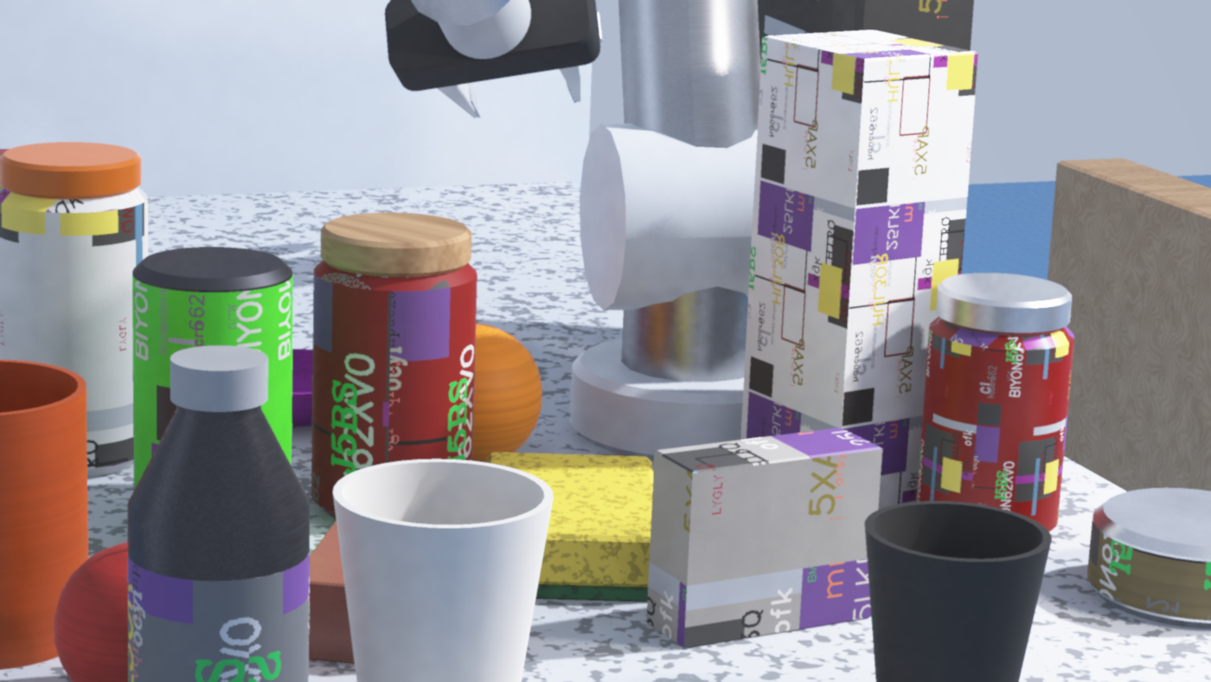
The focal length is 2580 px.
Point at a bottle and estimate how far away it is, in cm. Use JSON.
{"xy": [219, 535], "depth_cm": 78.5}
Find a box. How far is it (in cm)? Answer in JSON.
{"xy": [854, 235], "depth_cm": 112.5}
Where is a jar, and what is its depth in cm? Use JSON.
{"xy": [75, 276], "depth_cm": 114.9}
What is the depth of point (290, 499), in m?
0.801
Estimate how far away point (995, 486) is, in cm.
112.1
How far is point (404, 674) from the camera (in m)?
0.886
